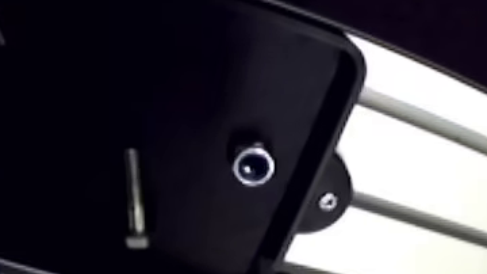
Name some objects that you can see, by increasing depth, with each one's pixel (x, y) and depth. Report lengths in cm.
1. metal bolt: [253, 166], 22.8 cm
2. metal bolt: [137, 238], 23.5 cm
3. metal bolt: [328, 202], 23.9 cm

